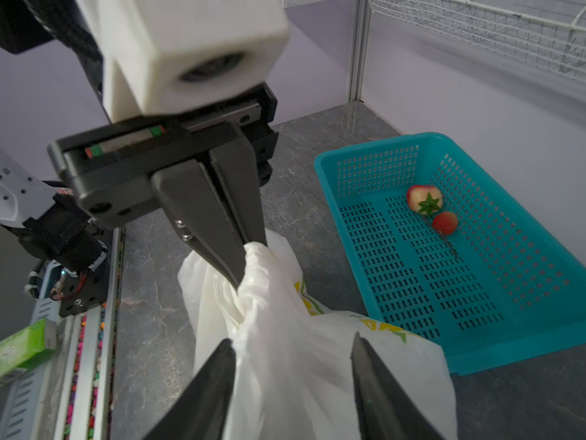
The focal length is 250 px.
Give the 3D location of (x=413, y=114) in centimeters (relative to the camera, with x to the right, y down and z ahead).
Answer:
(31.2, -25.6, 63.0)

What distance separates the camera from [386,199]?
0.517 m

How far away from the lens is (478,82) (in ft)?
1.524

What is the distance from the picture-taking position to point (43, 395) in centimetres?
35.5

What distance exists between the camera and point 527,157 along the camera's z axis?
42.9cm

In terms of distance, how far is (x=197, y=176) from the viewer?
10.7 cm

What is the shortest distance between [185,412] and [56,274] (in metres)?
0.595

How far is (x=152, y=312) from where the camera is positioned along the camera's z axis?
41.3cm

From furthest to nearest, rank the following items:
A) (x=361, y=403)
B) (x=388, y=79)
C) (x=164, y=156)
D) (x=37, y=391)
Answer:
(x=388, y=79) > (x=37, y=391) > (x=164, y=156) > (x=361, y=403)

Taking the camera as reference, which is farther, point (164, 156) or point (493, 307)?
point (493, 307)

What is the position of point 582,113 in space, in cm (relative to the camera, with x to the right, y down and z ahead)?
(41.9, -14.5, 35.1)

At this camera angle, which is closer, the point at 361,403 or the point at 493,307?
the point at 361,403

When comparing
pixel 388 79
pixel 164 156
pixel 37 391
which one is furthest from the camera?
pixel 388 79

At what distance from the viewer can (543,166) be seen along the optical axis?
41.4 cm

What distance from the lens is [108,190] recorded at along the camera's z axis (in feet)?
0.312

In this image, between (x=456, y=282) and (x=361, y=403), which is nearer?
(x=361, y=403)

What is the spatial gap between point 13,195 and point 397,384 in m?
0.473

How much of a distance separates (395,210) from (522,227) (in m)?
0.191

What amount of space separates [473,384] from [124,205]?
1.393 ft

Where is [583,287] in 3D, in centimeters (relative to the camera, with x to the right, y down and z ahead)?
(33.4, 7.2, 28.5)

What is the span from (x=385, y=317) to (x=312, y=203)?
0.251m

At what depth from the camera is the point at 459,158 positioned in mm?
432

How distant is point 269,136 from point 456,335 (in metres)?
0.377
